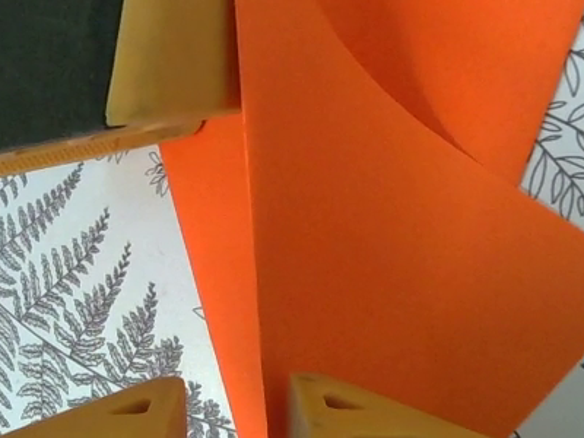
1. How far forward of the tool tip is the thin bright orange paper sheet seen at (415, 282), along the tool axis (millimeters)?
16 mm.
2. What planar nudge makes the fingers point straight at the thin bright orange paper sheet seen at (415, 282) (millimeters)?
32 mm to the right, 12 mm up.
